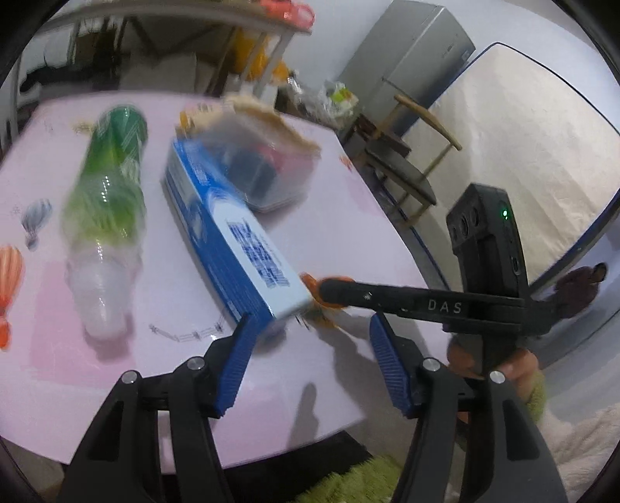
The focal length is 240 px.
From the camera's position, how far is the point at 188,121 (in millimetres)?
249

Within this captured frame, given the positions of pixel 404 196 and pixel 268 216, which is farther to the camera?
pixel 404 196

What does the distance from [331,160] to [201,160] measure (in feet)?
0.974

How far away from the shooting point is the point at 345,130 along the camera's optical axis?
147.0cm

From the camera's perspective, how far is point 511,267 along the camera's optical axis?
10.2cm

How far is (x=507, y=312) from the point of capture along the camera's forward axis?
10.0 centimetres

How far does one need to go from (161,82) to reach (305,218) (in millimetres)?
1153

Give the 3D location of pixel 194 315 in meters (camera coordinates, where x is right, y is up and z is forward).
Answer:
(-0.082, -0.039, 0.154)

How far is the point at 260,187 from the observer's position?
211mm

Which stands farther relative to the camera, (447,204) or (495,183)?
(447,204)

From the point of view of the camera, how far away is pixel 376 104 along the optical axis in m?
1.418

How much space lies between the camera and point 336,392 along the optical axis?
0.166m

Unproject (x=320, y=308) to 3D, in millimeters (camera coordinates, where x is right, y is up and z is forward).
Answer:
(10, -42, 210)

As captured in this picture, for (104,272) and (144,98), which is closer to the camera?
(104,272)

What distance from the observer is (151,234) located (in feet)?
0.567

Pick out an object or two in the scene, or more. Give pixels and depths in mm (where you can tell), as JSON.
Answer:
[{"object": "green-labelled plastic bottle", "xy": [108, 216], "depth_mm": 106}, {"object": "pink table", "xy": [78, 341]}, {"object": "wooden chair", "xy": [407, 163], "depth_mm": 1084}, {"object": "grey fridge", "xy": [410, 58]}, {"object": "clear plastic tub", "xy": [267, 166]}]

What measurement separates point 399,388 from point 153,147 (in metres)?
0.344

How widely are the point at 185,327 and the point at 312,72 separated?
2.215m
